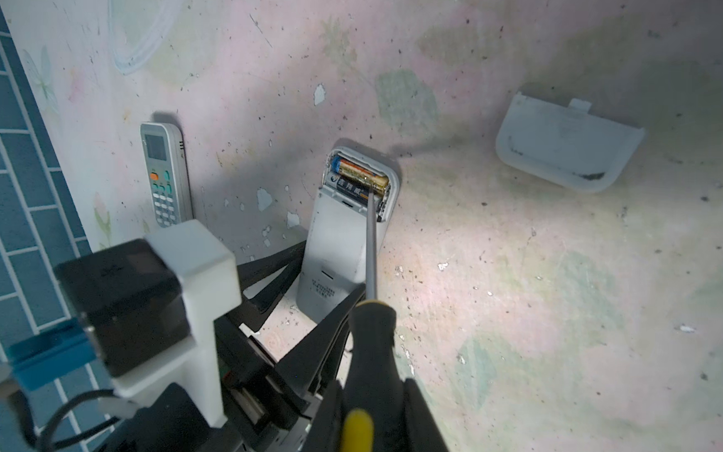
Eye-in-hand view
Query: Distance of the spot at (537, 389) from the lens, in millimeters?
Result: About 165 mm from the camera.
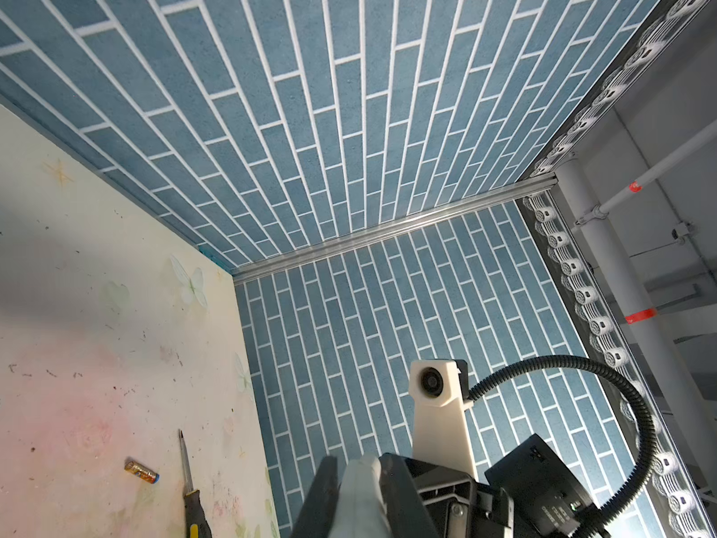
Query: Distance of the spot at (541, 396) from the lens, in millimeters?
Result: About 729 mm from the camera.
